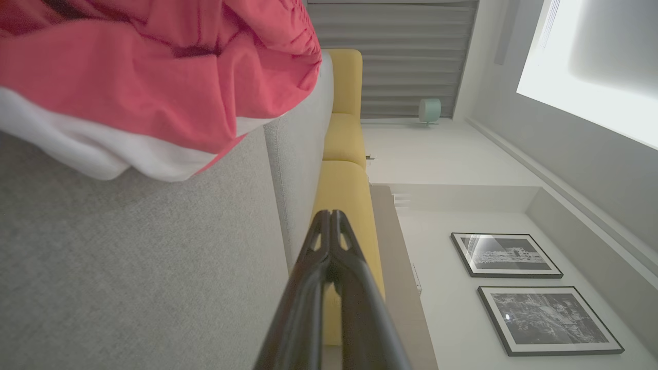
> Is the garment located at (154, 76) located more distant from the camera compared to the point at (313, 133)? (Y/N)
N.
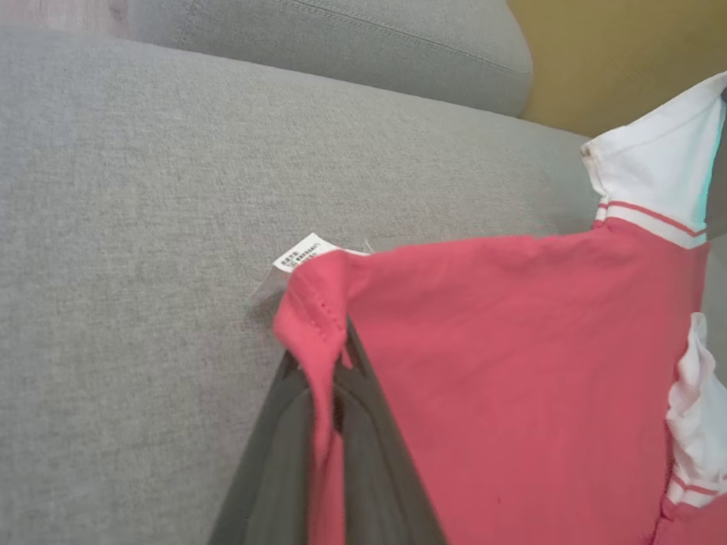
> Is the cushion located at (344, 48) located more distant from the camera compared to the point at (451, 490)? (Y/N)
Y.
